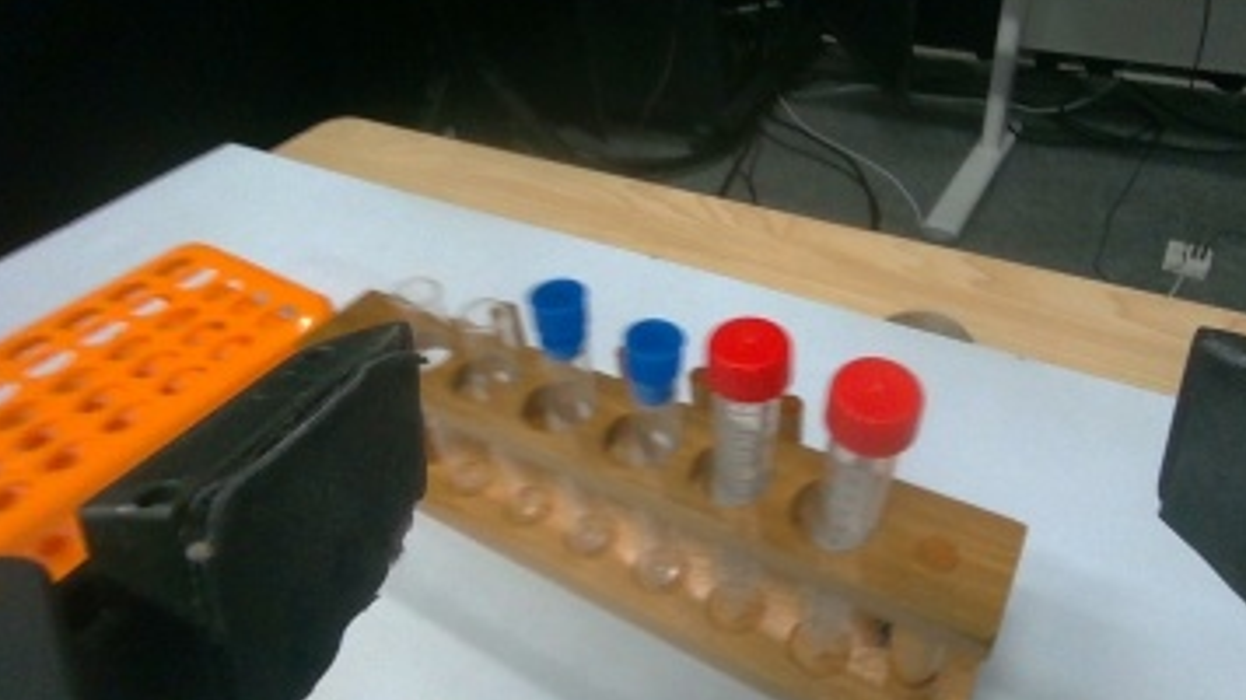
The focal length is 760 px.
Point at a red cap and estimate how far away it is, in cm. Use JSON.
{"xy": [876, 397], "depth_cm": 16.5}
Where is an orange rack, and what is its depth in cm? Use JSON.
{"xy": [92, 386], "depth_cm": 31.4}
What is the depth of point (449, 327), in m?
0.254
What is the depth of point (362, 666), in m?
0.263
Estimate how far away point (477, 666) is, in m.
0.260
